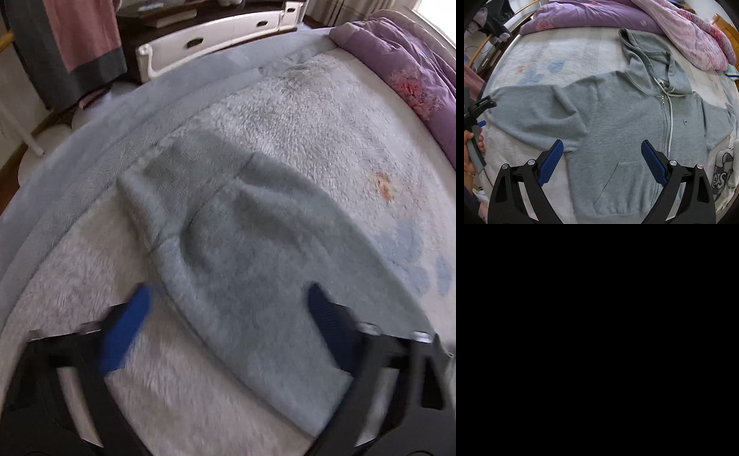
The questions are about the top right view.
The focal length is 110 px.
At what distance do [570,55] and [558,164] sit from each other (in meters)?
0.319

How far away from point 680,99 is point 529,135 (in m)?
0.446

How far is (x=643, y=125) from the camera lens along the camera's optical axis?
0.779 feet

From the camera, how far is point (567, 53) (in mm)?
304

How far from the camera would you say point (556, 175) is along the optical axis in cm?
19.3

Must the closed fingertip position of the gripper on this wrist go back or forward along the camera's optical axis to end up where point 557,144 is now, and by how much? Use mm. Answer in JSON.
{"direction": "back", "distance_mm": 21}

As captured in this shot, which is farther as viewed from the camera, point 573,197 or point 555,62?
point 555,62

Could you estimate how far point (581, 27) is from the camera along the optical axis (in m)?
0.367

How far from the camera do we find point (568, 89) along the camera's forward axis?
0.260m

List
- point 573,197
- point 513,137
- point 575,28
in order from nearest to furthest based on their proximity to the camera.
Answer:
point 573,197
point 513,137
point 575,28

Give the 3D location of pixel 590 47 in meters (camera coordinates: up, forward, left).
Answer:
(0.223, 0.317, 0.037)

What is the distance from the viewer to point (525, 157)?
19.8 cm

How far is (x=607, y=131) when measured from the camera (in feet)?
0.758

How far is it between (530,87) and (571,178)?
0.273 metres

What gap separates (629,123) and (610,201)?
0.195 meters

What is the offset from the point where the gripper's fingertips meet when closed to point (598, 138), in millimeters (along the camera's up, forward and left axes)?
(-23, 96, 7)

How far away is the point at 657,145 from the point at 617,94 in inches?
6.45

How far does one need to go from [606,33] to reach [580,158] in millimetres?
450

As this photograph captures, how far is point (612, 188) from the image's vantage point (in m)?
0.190

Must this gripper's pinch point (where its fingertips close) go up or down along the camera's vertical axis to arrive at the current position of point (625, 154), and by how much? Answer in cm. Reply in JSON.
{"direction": "down", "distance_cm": 5.7}

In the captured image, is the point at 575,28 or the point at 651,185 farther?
the point at 575,28

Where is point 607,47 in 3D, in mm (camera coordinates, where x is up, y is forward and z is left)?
(221, 319, -19)

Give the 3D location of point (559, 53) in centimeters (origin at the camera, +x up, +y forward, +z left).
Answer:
(20.1, 30.5, 14.6)

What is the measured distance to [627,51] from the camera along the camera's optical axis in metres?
0.307

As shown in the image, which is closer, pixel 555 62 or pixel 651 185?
pixel 651 185

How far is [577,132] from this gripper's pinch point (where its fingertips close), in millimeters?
112

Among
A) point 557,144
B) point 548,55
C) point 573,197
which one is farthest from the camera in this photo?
point 548,55
